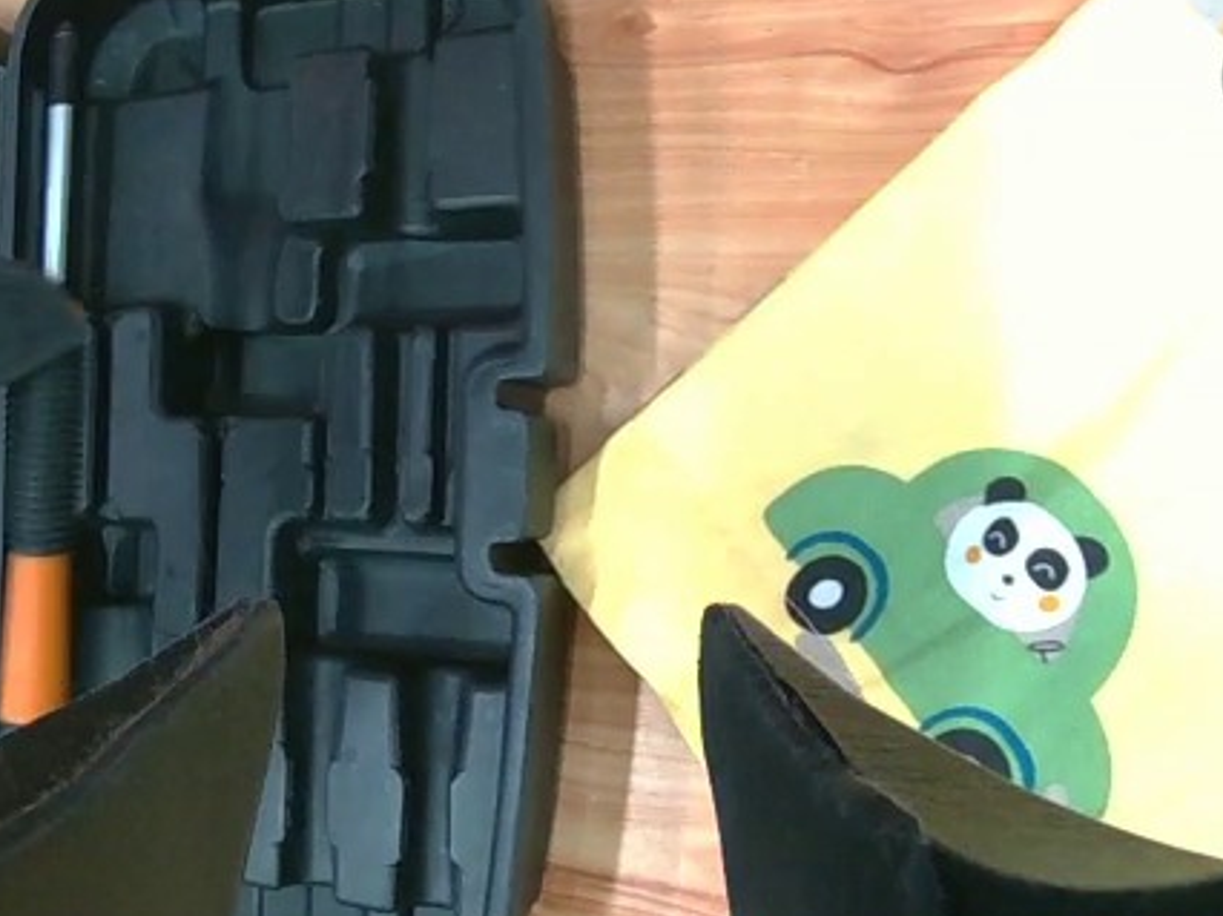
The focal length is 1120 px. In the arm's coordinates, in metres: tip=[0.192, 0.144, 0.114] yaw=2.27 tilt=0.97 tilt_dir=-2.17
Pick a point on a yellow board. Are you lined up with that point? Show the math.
Yellow board: at (1118, 325)
Where the gripper would land if lowered straight down: (657, 603)
Offset right in the image ~ 0.086 m
Offset up in the image ~ 0.053 m
Image right, in the arm's axes = (cos(yaw), sin(yaw)) = (cos(2.27), sin(2.27)) = (-0.644, 0.765)
Image up, in the arm's axes = (-sin(yaw), cos(yaw)) = (-0.765, -0.644)
Move = offset right * image right + offset up * image up = 0.086 * (-0.644, 0.765) + 0.053 * (-0.765, -0.644) = (-0.096, 0.032) m
New position = tip + move = (0.192, 0.144) + (-0.096, 0.032) = (0.096, 0.176) m
Distance to move = sqrt((-0.096)**2 + 0.032**2) = 0.101 m
Lined up (within 0.02 m)? 0.101 >= 0.02, so no
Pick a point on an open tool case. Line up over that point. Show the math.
Open tool case: at (345, 383)
Where the gripper would land if lowered straight down: (657, 603)
Offset right in the image ~ -0.069 m
Offset up in the image ~ 0.048 m
Image right, in the arm's axes = (cos(yaw), sin(yaw)) = (cos(2.27), sin(2.27)) = (-0.644, 0.765)
Image up, in the arm's axes = (-sin(yaw), cos(yaw)) = (-0.765, -0.644)
Move = offset right * image right + offset up * image up = -0.069 * (-0.644, 0.765) + 0.048 * (-0.765, -0.644) = (0.008, -0.084) m
New position = tip + move = (0.192, 0.144) + (0.008, -0.084) = (0.200, 0.060) m
Distance to move = sqrt(0.008**2 + (-0.084)**2) = 0.084 m
Lined up before moving (within 0.02 m)? 0.084 >= 0.02, so no
